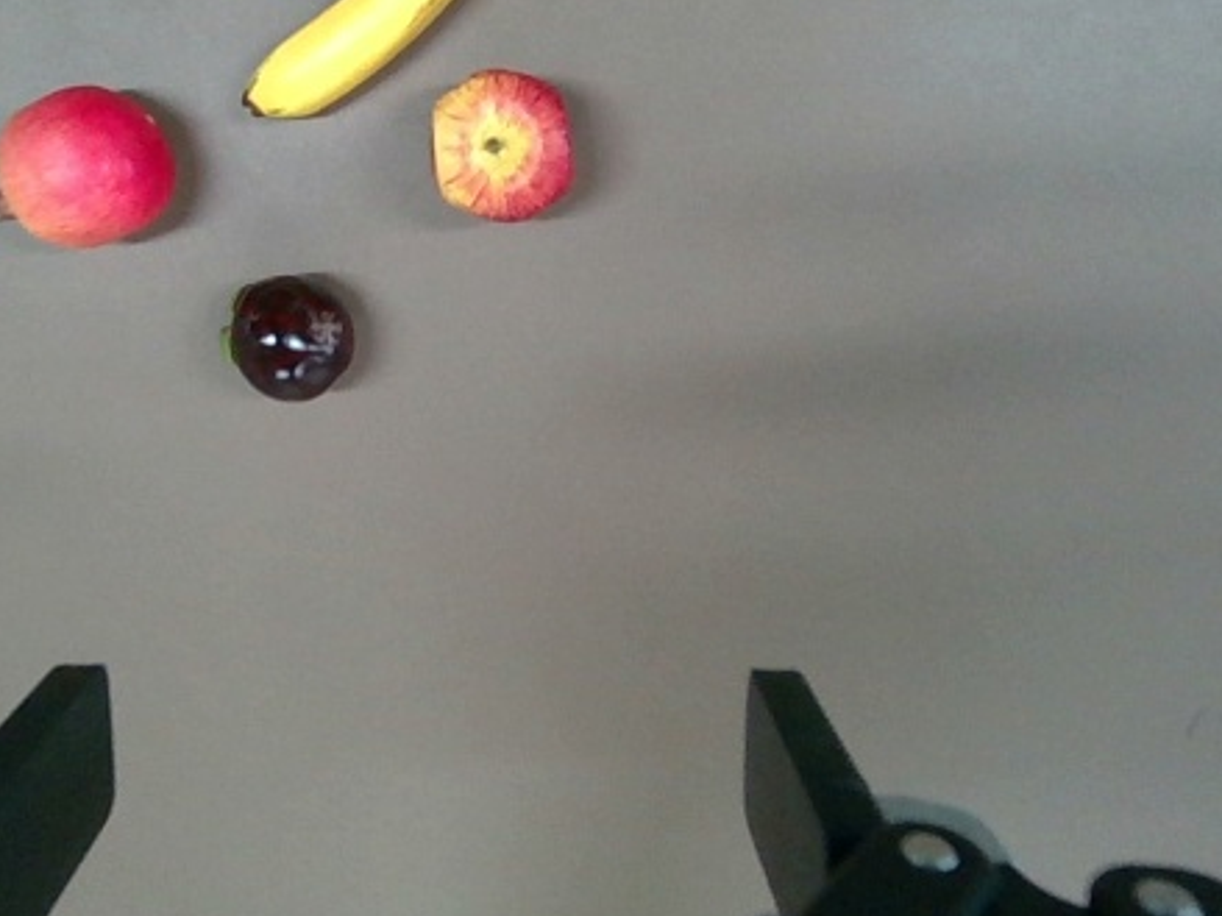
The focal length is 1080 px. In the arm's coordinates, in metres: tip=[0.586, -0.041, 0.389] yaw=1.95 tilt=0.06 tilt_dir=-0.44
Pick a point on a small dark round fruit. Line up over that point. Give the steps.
Small dark round fruit: at (293, 335)
Going straight down, the gripper lands at: (509, 340)
Gap right in the picture: about -0.101 m
Gap up in the picture: about 0.011 m
Picture right, in the arm's axes = (cos(yaw), sin(yaw)) = (cos(1.95), sin(1.95)) = (-0.370, 0.929)
Picture up, in the arm's axes = (-sin(yaw), cos(yaw)) = (-0.929, -0.370)
Move = gap right * picture right + gap up * picture up = -0.101 * (-0.370, 0.929) + 0.011 * (-0.929, -0.370) = (0.027, -0.098) m
New position = tip + move = (0.586, -0.041) + (0.027, -0.098) = (0.613, -0.139) m
Distance to move = sqrt(0.027^2 + (-0.098)^2) = 0.102 m
Lined up to begin with (within 0.02 m)? 0.102 >= 0.02, so no
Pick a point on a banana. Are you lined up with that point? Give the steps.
Banana: at (391, 6)
Going straight down, the gripper lands at: (509, 340)
Gap right in the picture: about -0.050 m
Gap up in the picture: about 0.162 m
Picture right, in the arm's axes = (cos(yaw), sin(yaw)) = (cos(1.95), sin(1.95)) = (-0.370, 0.929)
Picture up, in the arm's axes = (-sin(yaw), cos(yaw)) = (-0.929, -0.370)
Move = gap right * picture right + gap up * picture up = -0.050 * (-0.370, 0.929) + 0.162 * (-0.929, -0.370) = (-0.132, -0.106) m
New position = tip + move = (0.586, -0.041) + (-0.132, -0.106) = (0.454, -0.147) m
Distance to move = sqrt((-0.132)^2 + (-0.106)^2) = 0.169 m
Lined up (within 0.02 m)? 0.169 >= 0.02, so no
